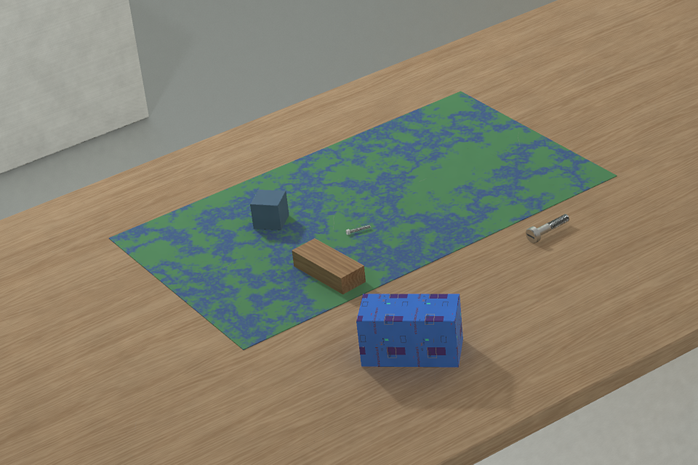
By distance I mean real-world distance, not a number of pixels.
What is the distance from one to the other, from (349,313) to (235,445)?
11.86 inches

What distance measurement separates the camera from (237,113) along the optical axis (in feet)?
16.14

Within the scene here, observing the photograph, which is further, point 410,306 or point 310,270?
point 310,270

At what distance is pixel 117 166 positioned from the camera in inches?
186.32

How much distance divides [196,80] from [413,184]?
248.8 centimetres

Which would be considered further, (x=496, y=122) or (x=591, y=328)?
(x=496, y=122)

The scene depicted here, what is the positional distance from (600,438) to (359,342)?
139.6cm

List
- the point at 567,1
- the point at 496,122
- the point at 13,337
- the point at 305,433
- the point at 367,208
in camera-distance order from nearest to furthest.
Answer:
the point at 305,433 < the point at 13,337 < the point at 367,208 < the point at 496,122 < the point at 567,1

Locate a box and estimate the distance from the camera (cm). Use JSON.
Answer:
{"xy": [410, 330], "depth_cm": 228.8}

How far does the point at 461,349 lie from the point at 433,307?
7.7 centimetres

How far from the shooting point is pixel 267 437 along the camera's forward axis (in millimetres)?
2224

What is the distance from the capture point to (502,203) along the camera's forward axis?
2638mm

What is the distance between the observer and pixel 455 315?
2282mm

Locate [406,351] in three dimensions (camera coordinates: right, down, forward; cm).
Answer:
(7.2, 15.1, 230.7)

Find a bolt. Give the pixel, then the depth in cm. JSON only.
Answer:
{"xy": [537, 232], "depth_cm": 252.8}

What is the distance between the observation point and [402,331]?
2291 mm

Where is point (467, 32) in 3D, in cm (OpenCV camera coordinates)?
(33.9, -57.4, 521.1)

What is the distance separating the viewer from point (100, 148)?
4.82m

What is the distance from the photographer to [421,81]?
3.00 metres
